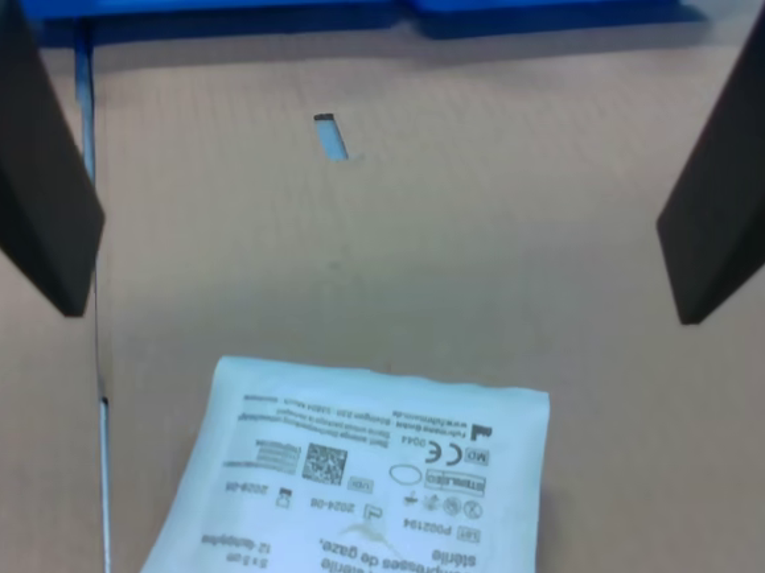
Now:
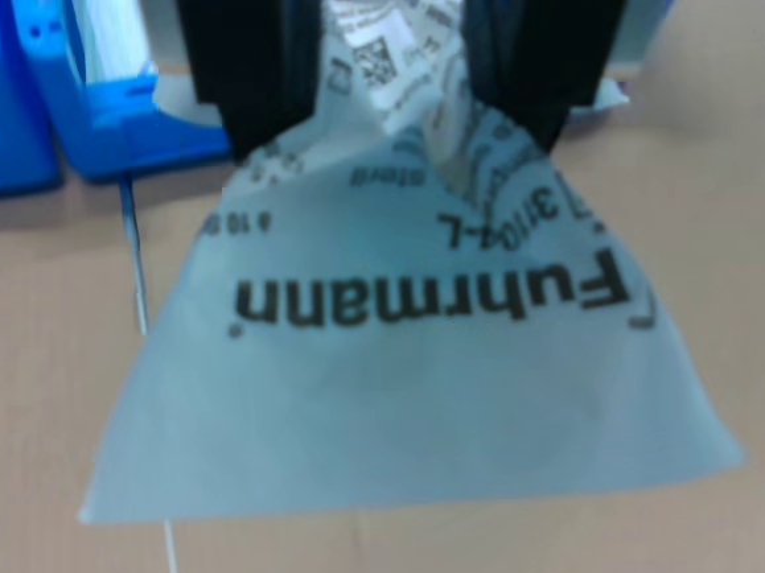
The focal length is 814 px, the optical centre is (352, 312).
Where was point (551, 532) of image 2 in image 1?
[749, 483]
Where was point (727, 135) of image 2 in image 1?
out of view
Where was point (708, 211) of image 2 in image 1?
out of view
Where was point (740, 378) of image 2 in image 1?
out of view
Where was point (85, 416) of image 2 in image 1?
out of view
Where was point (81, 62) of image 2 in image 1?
out of view
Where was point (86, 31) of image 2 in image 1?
out of view
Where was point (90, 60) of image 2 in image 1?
out of view
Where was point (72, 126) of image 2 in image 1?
out of view
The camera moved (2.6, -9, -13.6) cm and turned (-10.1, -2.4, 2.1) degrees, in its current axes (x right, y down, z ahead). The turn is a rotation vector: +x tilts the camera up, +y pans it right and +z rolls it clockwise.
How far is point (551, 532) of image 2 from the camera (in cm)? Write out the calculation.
Match in image 1: (749, 483)
Lens distortion: small
With the camera's turn undone = (749, 483) rotated by (10.1, 2.4, -2.1) degrees = (787, 324)
Shift in x = 787 - 551 = 236 px
Pixels from centre = 787 - 352 = 435 px
Depth = (focal length * move right - pixels from centre * move ahead) / shift = (814 * 2.6 - 435 * (-13.6)) / 236 = (2116.4 - (-5916)) / 236 = 8032.4 / 236 = 34.0 cm
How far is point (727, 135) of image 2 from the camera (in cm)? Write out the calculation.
Match in image 1: out of view, so can't triangulate
Depth by eye: about 47.0 cm
